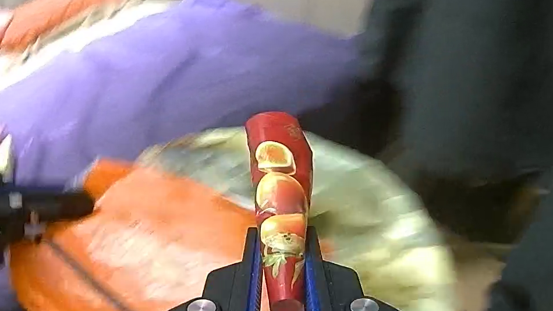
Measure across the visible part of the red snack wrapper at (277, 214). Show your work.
Physical span ≈ 1.6 cm
Endpoints: (256, 217), (307, 212)
Span in pixels = √((307 − 256)² + (217 − 212)²) = 51 px
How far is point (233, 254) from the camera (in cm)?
14.8
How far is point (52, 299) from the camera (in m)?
0.12
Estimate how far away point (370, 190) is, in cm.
20.0
